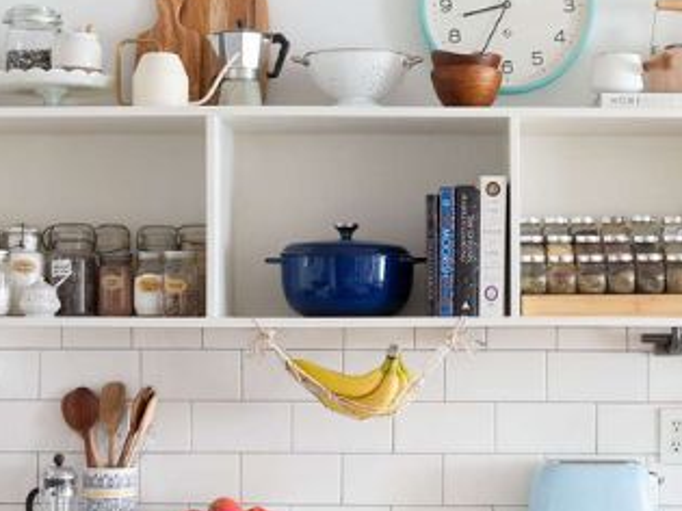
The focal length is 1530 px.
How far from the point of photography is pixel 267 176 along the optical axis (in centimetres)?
329

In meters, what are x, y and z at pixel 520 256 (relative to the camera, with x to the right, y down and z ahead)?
(0.35, 0.00, 3.01)

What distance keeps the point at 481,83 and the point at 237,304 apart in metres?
0.71

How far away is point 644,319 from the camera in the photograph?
295 cm

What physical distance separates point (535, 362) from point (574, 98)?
567mm

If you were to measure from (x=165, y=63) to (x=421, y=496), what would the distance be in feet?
3.39

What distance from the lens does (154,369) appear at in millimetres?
3301

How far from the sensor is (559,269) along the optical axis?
9.89 ft

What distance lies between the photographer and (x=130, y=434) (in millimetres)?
3214

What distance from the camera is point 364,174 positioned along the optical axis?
10.7 ft

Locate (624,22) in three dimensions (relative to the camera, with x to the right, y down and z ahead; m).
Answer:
(0.60, -0.50, 3.23)

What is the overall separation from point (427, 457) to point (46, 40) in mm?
1171

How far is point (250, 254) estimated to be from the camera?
3.28 meters

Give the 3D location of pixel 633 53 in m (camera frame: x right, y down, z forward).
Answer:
(0.62, -0.43, 3.20)

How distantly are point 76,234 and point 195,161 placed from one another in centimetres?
29

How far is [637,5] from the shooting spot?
3230 millimetres

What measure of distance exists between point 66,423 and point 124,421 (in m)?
0.12

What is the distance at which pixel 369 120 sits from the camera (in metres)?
3.04
